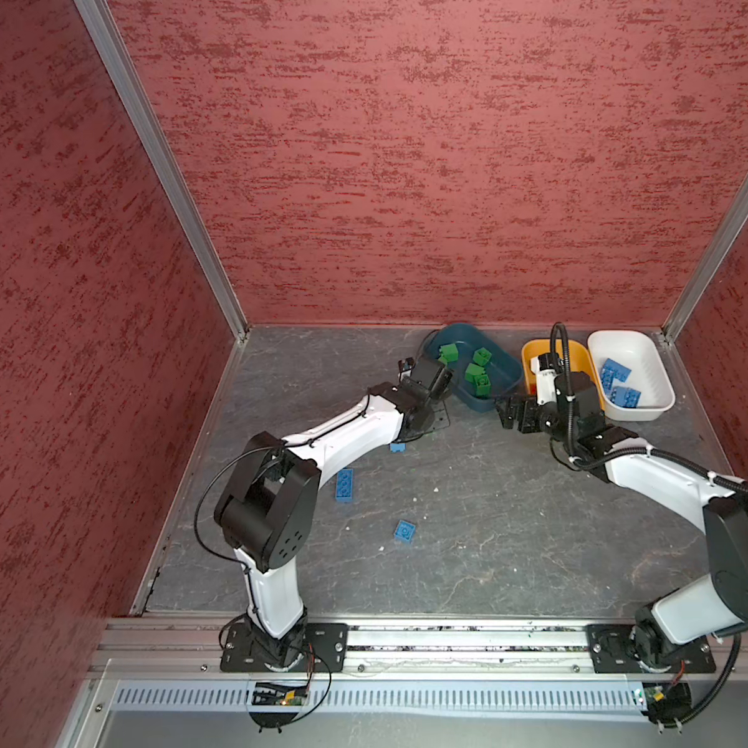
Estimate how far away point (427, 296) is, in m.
1.192
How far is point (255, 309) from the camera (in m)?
1.238
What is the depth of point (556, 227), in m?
1.021
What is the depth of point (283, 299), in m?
1.208
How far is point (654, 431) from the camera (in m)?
1.043
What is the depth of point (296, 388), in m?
1.112
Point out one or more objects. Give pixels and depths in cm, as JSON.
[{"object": "blue long brick", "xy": [404, 530], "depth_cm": 87.5}, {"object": "green brick", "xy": [474, 373], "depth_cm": 110.6}]
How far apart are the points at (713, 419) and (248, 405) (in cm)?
112.6
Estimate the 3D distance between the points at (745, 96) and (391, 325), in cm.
90.8
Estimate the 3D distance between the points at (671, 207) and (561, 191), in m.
0.254
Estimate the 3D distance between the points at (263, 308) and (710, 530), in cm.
113.0
